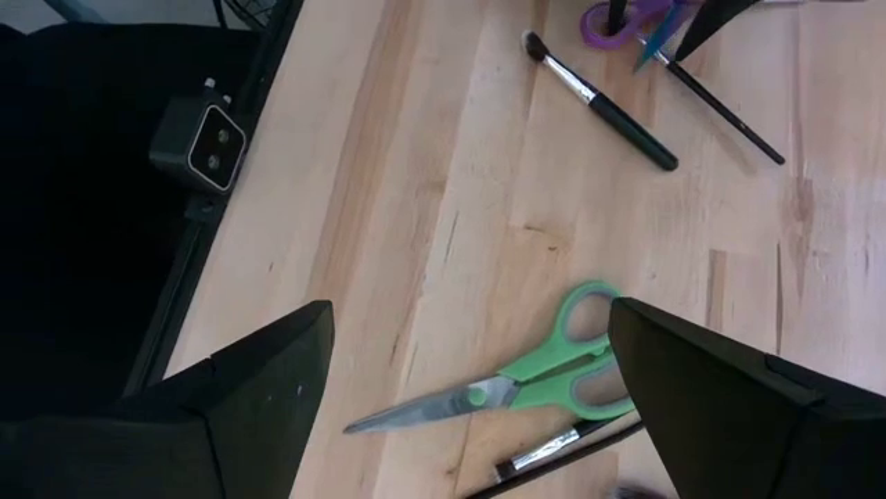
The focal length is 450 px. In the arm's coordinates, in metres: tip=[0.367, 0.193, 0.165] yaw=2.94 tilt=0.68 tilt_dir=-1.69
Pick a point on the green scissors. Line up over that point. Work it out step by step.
Green scissors: at (508, 390)
Where the gripper would land: (479, 364)
Offset right in the picture ≈ 0.016 m
Offset up in the picture ≈ -0.015 m
Picture right, in the arm's axes = (cos(yaw), sin(yaw)) = (cos(2.94), sin(2.94)) = (-0.980, 0.200)
Picture up, in the arm's axes = (-sin(yaw), cos(yaw)) = (-0.200, -0.980)
Move = offset right × picture right + offset up × picture up = 0.016 × (-0.980, 0.200) + (-0.015) × (-0.200, -0.980) = (-0.013, 0.018) m
Target = tip + move = (0.367, 0.193) + (-0.013, 0.018) = (0.354, 0.211) m
Distance to move = √((-0.013)² + 0.018²) = 0.022 m
Lined up before moving (within 0.02 m)? 0.022 ≥ 0.02, so no
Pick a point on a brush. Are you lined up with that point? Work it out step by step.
Brush: at (613, 115)
Where the gripper would land: (479, 364)
Offset right in the picture ≈ 0.095 m
Offset up in the picture ≈ 0.162 m
Picture right, in the arm's axes = (cos(yaw), sin(yaw)) = (cos(2.94), sin(2.94)) = (-0.980, 0.200)
Picture up, in the arm's axes = (-sin(yaw), cos(yaw)) = (-0.200, -0.980)
Move = offset right × picture right + offset up × picture up = 0.095 × (-0.980, 0.200) + 0.162 × (-0.200, -0.980) = (-0.126, -0.140) m
Target = tip + move = (0.367, 0.193) + (-0.126, -0.140) = (0.241, 0.053) m
Distance to move = √((-0.126)² + (-0.140)²) = 0.188 m
Lined up (within 0.02 m)? 0.188 ≥ 0.02, so no
